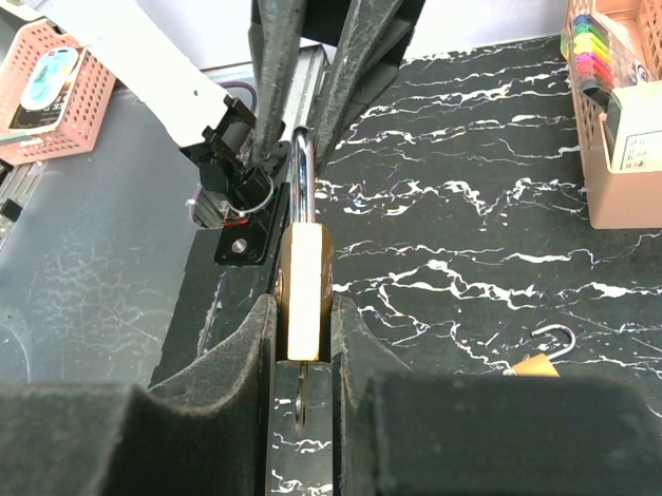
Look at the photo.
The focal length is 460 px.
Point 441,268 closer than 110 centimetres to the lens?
Yes
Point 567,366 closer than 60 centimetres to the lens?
Yes
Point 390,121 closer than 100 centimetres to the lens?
Yes
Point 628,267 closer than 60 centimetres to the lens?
Yes
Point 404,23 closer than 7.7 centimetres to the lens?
No
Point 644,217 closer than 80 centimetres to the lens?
Yes
